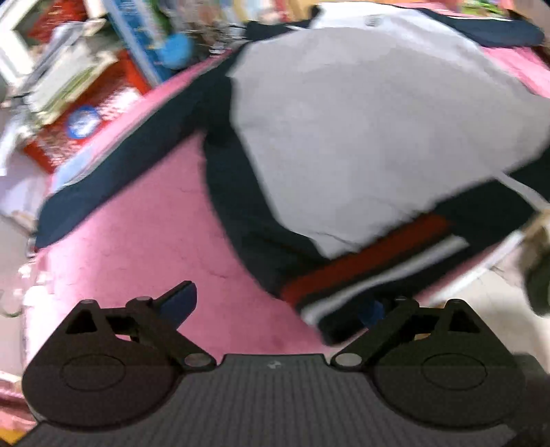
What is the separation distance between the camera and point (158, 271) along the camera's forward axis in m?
0.220

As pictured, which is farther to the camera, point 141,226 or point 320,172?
point 141,226

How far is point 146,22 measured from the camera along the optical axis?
1.158ft

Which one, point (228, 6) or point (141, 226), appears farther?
point (228, 6)

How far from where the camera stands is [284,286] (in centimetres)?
17.6

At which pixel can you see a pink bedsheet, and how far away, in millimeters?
(144, 241), 245 millimeters

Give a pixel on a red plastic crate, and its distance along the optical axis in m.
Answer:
(86, 120), 0.430 m

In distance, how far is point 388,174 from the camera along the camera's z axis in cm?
18.5

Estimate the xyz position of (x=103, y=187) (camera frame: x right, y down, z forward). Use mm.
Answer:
(-259, -54, 328)

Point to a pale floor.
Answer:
(495, 278)

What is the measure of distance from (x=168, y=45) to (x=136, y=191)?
0.338 m

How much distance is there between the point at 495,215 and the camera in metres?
0.142

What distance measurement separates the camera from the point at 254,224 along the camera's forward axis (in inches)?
8.13

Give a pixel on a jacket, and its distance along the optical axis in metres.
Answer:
(361, 131), 0.211 metres

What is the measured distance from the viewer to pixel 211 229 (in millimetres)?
224

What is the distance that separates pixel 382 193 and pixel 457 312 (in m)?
0.120

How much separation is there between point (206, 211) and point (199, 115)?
16.3 cm

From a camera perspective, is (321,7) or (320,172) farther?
(321,7)

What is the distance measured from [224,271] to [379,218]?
0.124 m

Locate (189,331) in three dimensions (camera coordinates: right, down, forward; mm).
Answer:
(-67, 86, 183)

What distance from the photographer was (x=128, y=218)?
0.273 m
